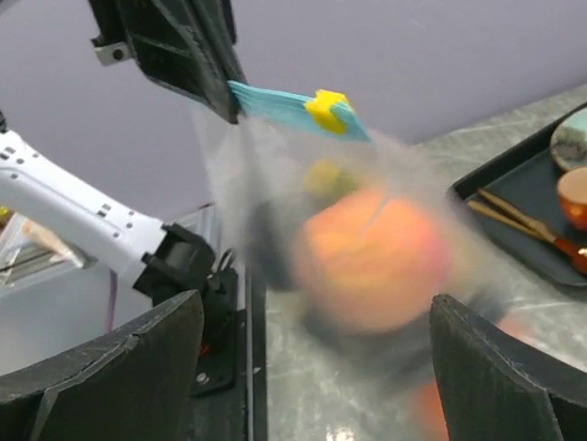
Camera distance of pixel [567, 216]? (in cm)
52.8

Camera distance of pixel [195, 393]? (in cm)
55.3

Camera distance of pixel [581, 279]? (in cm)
47.8

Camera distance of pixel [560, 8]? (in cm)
70.9

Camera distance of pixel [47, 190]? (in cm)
50.7

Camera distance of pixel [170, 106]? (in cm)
76.2

